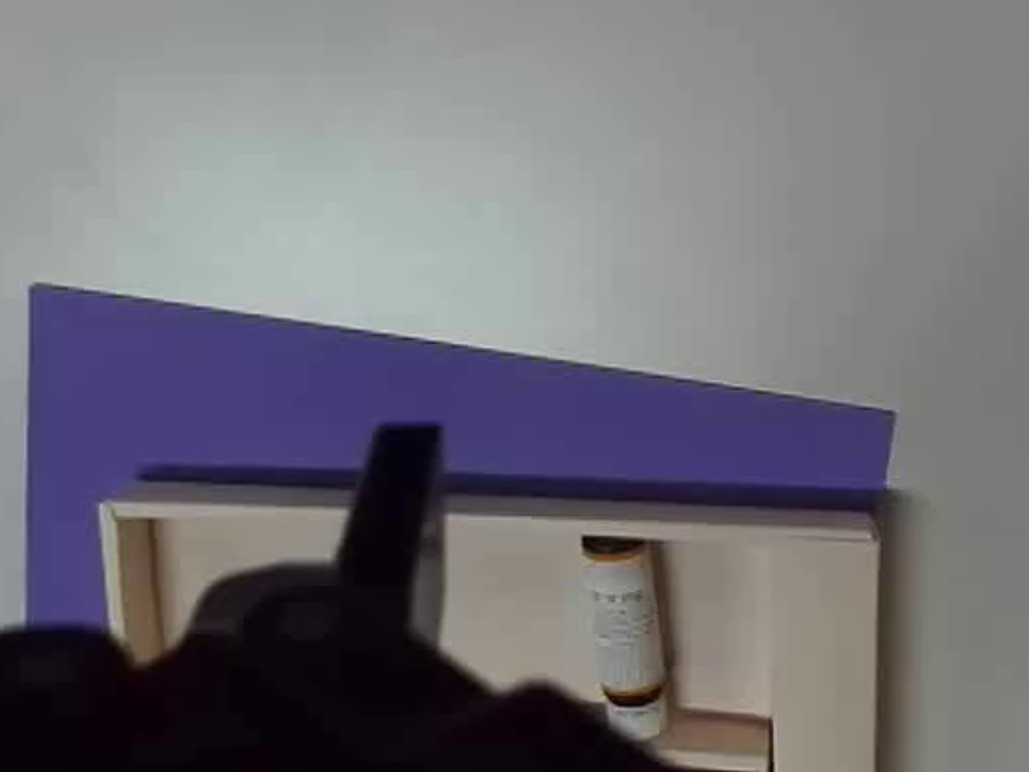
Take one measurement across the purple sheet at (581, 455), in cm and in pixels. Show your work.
Physical size: about 33.1 cm
Endpoints: (26, 455), (888, 455)
Size in the image = 888 - 26 = 862 px
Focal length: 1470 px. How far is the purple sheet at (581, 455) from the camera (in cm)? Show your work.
Distance = focal length * physical size / size in the image = 1470 * 33.1 / 862 = 56.4 cm
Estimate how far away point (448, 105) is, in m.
0.516
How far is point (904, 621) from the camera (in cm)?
53.5
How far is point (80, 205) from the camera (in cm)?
54.9
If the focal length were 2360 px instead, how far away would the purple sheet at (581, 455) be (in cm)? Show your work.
Distance = focal length * physical size / size in the image = 2360 * 33.1 / 862 = 90.6 cm
